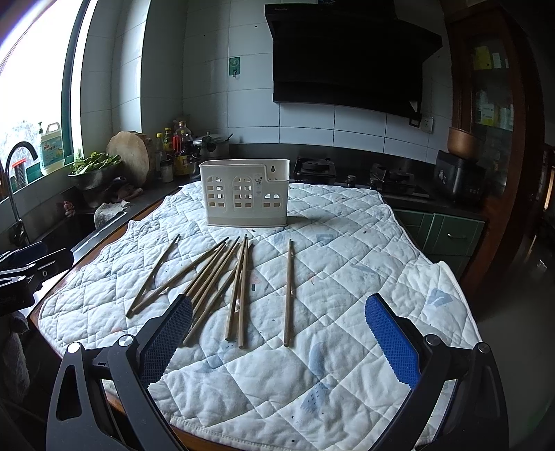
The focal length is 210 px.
### I need to know if the point at [193, 291] is closer than 200 mm to the camera.
no

### Which of the point at [243, 96] or the point at [408, 230] is the shorter distance from the camera? Answer in a sentence.
Of the point at [243, 96] and the point at [408, 230], the camera is closer to the point at [408, 230].

### What is the depth value of the point at [328, 138]? Answer in a sentence.
Seen from the camera, the point at [328, 138] lies at a depth of 1160 mm.

### Could you estimate how far the point at [408, 163] is from the camera? Answer in a sentence.
The range from the camera to the point at [408, 163] is 1113 mm.

### Check whether the distance from the camera to the point at [116, 215] exceeds 1000 mm.
no

### Give me the depth of the point at [238, 325]. Answer in a sentence.
From the lens, the point at [238, 325] is about 246 mm away.

